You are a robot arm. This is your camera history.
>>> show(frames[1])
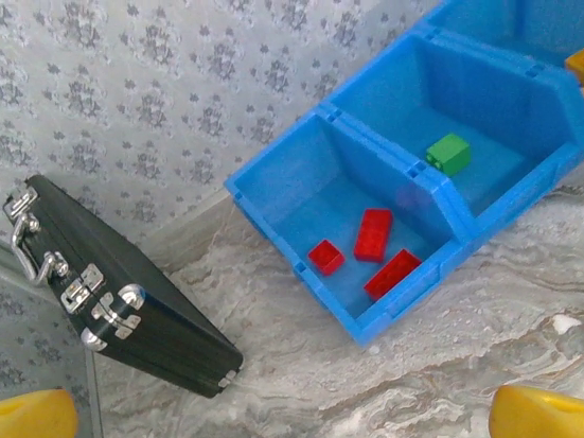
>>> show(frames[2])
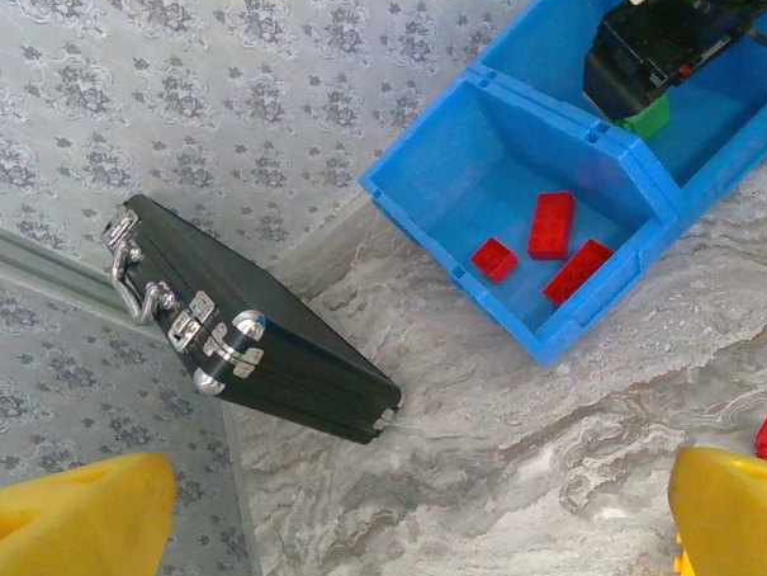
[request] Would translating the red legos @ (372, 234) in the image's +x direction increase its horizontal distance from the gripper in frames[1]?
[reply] yes
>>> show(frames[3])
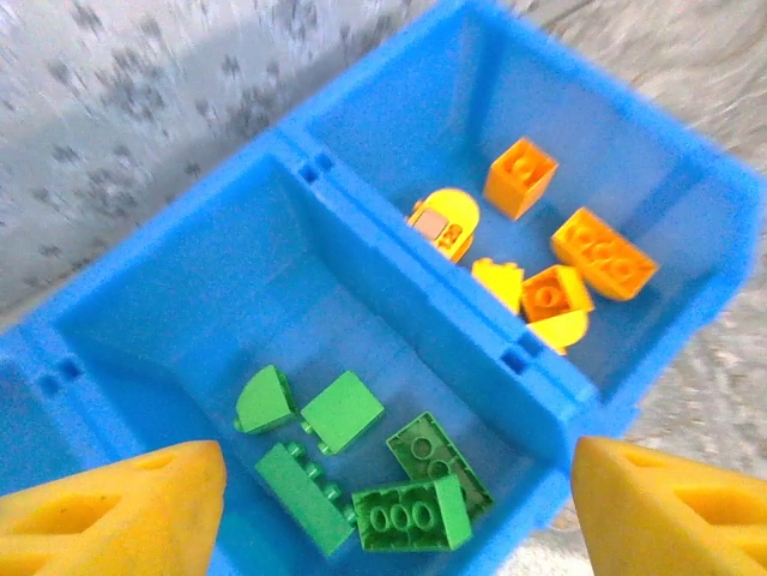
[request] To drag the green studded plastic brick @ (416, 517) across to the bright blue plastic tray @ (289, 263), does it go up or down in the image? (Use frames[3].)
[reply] up
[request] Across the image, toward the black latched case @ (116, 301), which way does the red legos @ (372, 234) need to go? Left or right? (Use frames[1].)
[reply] left
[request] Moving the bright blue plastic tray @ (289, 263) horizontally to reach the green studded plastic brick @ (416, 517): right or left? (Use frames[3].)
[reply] right
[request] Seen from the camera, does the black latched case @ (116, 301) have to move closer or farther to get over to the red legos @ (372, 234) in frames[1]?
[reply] farther
